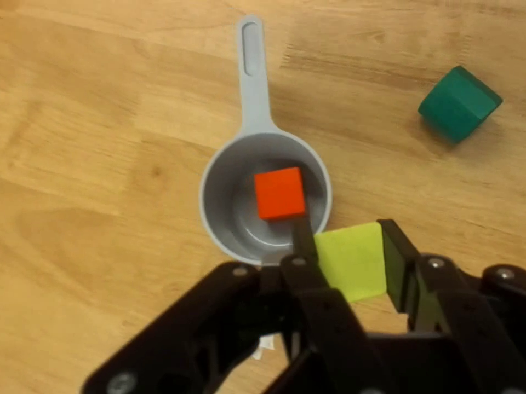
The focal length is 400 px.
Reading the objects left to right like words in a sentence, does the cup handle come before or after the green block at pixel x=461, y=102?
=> before
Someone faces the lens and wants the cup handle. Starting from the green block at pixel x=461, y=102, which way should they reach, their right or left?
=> right
